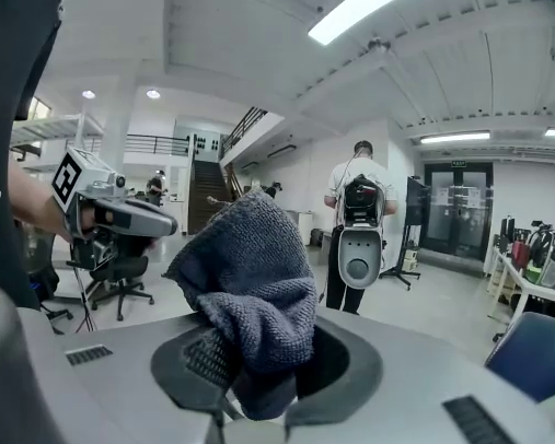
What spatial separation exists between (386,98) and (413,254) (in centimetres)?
303.2

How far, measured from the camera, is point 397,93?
1.842m

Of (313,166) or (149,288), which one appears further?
(313,166)

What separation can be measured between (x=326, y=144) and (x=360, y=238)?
10.518 feet

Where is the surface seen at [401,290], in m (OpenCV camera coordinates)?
(2.013, 1.101, 2.250)

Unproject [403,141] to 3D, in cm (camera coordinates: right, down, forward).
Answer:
(266.9, -168.7, 285.4)

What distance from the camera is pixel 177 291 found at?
1.818 meters

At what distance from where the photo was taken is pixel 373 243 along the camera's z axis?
1.160 meters

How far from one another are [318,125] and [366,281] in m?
2.947

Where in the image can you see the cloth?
(250, 284)

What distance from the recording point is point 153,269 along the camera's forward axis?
1870 millimetres

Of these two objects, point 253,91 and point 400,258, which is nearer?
point 253,91

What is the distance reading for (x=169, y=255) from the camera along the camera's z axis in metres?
2.289

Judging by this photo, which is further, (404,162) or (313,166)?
(313,166)

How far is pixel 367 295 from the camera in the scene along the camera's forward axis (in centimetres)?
213.3

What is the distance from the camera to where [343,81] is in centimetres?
171.2

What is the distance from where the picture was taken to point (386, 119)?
7.986 ft

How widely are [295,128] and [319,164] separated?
1043 millimetres
